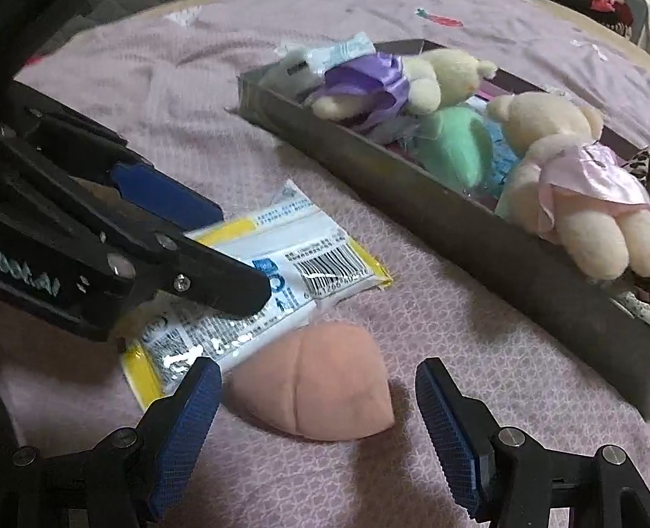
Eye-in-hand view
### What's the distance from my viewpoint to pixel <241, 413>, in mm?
Close to 116 mm.

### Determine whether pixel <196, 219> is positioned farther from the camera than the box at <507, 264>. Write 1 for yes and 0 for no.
1

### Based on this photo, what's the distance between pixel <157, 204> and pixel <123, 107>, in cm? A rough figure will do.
roughly 15 cm

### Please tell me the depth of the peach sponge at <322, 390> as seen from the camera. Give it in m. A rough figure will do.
Somewhere near 0.10 m.

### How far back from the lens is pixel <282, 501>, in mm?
97 mm from the camera.

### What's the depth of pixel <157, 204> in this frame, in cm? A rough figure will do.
15 cm.

